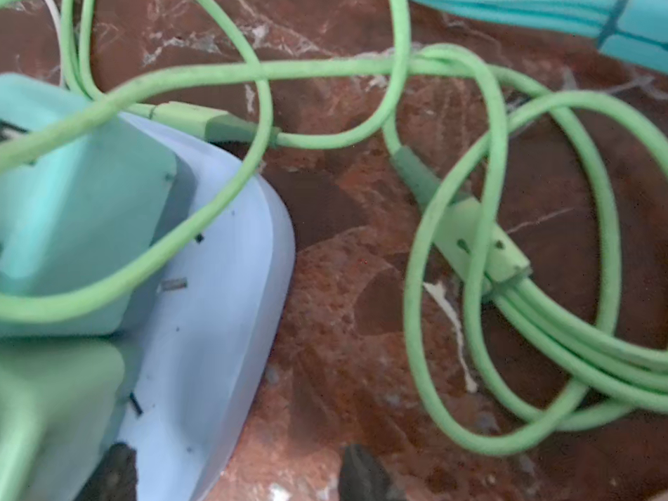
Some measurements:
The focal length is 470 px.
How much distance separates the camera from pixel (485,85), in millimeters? Around 125 mm.
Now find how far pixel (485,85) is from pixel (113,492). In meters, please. Roughly 0.115 m.
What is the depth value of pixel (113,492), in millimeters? The depth is 77 mm.
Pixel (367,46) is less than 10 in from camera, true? Yes.
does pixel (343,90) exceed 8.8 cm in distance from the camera Yes.
